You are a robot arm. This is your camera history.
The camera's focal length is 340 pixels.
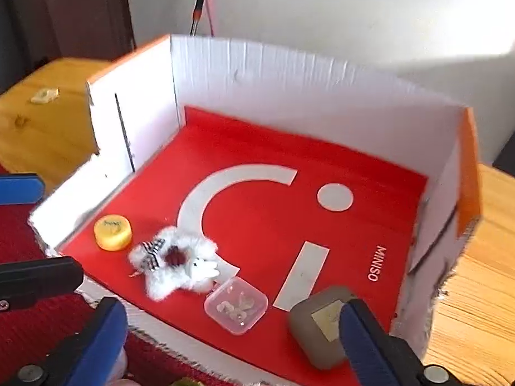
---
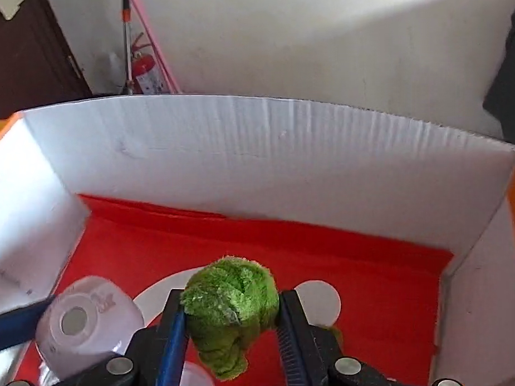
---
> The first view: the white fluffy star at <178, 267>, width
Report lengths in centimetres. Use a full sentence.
The width of the white fluffy star at <178, 267> is 5.9 centimetres.
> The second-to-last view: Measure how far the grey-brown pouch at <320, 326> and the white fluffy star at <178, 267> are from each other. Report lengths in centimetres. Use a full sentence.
A straight line from the grey-brown pouch at <320, 326> to the white fluffy star at <178, 267> would be 10.4 centimetres long.
